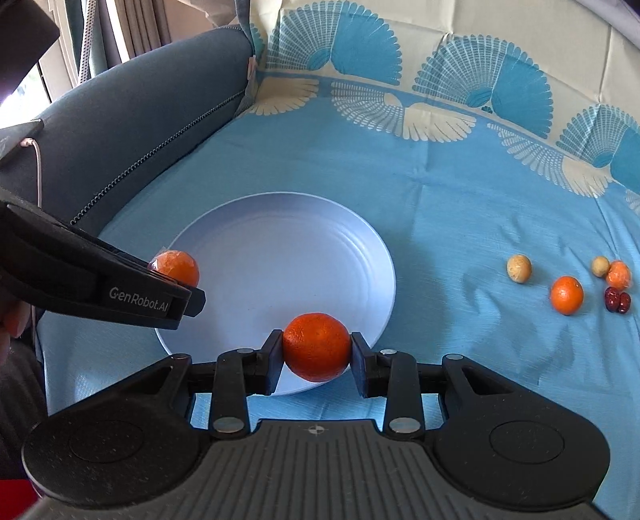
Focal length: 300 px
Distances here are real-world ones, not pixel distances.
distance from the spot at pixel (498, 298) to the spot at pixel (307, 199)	20.2 centimetres
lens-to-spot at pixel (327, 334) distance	13.0 centimetres
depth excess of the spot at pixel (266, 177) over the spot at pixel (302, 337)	21.5 centimetres
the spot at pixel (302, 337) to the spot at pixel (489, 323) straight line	17.4 centimetres
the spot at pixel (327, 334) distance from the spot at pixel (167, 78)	43.1 centimetres
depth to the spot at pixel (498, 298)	23.4 centimetres
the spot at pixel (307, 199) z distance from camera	28.4 centimetres
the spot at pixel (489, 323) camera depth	21.8 centimetres
